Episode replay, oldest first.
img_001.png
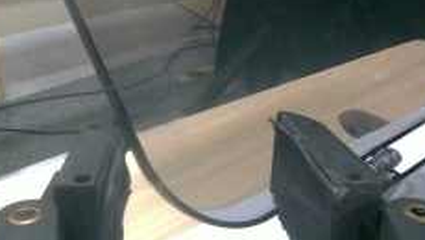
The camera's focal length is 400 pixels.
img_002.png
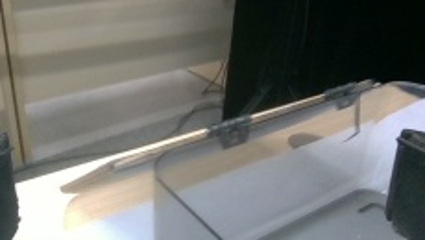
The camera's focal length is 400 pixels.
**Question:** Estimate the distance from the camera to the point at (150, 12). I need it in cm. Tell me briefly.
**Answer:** Estimated at 153.8 cm.

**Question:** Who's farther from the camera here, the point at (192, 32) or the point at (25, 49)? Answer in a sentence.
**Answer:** The more distant is the point at (192, 32).

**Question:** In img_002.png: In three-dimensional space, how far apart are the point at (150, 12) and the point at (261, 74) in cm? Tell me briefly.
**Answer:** ~48.9 cm

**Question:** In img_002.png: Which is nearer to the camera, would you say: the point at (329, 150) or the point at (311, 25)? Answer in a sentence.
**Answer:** The point at (329, 150) is nearer.

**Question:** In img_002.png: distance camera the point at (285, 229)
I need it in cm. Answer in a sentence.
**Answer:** That's 30.1 cm.

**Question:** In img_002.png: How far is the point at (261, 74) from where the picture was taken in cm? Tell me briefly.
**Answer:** 154.9 cm or so.

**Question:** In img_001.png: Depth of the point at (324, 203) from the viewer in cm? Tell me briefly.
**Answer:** 7.8 cm.

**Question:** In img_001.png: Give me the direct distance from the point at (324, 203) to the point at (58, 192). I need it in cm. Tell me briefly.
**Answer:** About 5.0 cm, straight-line.

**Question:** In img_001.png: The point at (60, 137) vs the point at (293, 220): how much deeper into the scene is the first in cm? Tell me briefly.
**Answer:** 115.8 cm behind.

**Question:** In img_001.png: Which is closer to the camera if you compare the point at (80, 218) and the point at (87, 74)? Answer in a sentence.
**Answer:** The point at (80, 218) is in front.

